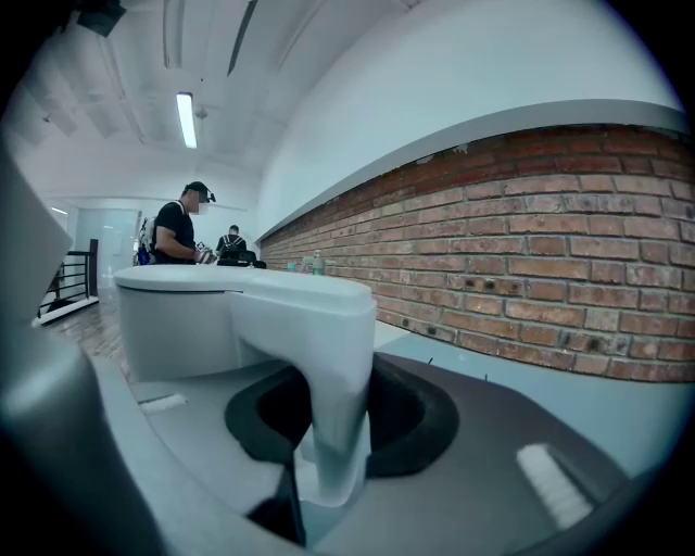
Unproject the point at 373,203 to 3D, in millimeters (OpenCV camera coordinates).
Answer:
(140, -327, 767)

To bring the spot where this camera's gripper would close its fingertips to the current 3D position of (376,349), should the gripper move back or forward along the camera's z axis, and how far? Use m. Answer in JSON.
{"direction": "forward", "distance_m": 0.339}

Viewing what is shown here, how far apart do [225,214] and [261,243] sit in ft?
3.292

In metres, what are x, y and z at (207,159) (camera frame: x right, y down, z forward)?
(-2.884, -2.350, 2.454)

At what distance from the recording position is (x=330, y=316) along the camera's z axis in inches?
2.75

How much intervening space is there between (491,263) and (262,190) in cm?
350.5

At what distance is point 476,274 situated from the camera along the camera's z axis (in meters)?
0.415

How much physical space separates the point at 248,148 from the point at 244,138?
292mm

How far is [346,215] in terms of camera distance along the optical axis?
93.1 cm

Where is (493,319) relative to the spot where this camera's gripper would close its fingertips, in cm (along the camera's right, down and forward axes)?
(43.2, 8.9, 25.6)

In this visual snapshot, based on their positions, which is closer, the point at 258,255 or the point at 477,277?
the point at 477,277

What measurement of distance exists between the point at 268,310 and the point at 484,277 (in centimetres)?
54.8

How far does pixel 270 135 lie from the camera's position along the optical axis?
2.150 m

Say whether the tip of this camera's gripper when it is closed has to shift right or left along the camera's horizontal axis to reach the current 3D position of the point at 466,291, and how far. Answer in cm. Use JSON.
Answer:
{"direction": "right", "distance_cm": 38.2}

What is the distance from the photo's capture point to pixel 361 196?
2.747 feet

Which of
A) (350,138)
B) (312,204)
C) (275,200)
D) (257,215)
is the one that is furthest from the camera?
(257,215)

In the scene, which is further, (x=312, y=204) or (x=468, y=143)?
(x=312, y=204)

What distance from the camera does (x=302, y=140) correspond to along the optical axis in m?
1.292

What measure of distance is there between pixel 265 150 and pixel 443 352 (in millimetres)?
3767

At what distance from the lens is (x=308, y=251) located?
51.37 inches

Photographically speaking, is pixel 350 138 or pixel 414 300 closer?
pixel 414 300

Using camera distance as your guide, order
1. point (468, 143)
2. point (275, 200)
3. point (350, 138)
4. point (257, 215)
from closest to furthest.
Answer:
point (468, 143)
point (350, 138)
point (275, 200)
point (257, 215)

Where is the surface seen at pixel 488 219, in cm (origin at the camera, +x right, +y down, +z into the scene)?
(42.8, -15.0, 38.5)

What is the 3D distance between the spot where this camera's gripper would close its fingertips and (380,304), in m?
0.624

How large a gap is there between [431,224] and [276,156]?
2.636 meters

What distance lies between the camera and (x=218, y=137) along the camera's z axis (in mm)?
1993

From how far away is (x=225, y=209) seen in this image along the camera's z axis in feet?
9.427
